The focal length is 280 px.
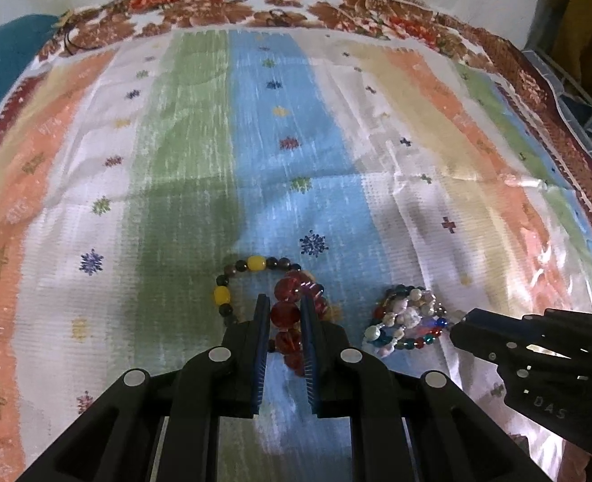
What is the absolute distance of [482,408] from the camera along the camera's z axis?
168 mm

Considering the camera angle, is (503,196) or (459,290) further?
(503,196)

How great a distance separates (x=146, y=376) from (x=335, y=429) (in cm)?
14.6

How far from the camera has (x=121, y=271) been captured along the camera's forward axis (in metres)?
0.185

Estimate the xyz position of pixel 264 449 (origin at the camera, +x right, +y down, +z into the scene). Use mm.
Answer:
(-19, 135, 141)

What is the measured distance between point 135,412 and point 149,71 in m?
0.429

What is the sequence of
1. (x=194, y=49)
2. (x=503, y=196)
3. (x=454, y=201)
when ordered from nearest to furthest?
(x=454, y=201), (x=503, y=196), (x=194, y=49)

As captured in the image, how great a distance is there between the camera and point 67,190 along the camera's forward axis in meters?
0.205

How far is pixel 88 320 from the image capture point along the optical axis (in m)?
0.158

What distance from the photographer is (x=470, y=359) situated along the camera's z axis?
0.189m

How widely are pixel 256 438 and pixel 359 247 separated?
166 mm

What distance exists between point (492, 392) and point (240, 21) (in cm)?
71.4

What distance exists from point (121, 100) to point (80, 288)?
0.251m

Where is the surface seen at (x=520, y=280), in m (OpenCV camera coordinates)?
(0.256, 0.046, 0.236)

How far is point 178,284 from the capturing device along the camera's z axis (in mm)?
191

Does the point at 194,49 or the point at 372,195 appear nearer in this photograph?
the point at 372,195

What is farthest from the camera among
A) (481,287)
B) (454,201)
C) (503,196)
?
(503,196)

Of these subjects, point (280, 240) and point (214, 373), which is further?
point (280, 240)

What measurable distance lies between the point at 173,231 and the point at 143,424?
7.02 inches

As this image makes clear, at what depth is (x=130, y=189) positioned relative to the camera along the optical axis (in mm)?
221

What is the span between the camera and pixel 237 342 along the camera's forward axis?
86 millimetres

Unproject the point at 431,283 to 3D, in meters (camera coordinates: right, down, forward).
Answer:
(0.119, 0.037, 0.220)

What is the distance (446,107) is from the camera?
38.7cm
